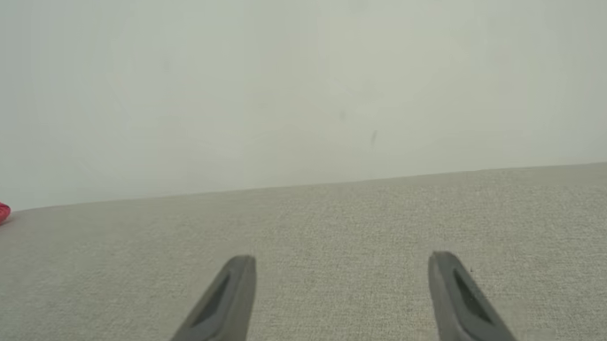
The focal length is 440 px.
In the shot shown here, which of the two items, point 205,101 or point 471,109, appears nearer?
point 471,109

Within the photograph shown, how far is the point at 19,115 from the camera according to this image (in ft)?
2.532

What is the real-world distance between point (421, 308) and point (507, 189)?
17.9cm

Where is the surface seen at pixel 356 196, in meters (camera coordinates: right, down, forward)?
(0.052, 0.024, 0.415)

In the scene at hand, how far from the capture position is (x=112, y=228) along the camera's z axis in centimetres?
45.6

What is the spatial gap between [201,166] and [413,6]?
383 millimetres

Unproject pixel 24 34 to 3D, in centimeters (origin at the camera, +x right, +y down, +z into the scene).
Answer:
(-40.1, -19.3, 71.5)

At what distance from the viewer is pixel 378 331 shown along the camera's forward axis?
0.226 m

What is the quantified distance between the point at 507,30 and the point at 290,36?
0.271 meters

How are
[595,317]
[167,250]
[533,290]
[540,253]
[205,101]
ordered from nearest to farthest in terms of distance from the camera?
[595,317] → [533,290] → [540,253] → [167,250] → [205,101]

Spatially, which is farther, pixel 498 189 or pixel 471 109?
pixel 471 109

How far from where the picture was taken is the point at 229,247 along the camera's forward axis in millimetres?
358

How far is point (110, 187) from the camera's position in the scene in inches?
30.47

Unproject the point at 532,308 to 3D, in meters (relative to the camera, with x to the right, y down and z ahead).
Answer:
(0.126, 0.074, 0.214)

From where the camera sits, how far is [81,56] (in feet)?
2.302

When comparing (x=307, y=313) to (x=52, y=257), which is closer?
(x=307, y=313)

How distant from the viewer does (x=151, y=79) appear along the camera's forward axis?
683 millimetres

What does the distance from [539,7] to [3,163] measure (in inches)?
34.14

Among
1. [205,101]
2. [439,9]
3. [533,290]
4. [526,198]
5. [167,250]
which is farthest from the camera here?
[205,101]

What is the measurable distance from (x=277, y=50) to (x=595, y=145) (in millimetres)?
437

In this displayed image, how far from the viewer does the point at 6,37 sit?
72.6 cm

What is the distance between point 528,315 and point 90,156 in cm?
72.7

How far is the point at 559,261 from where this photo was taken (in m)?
0.246
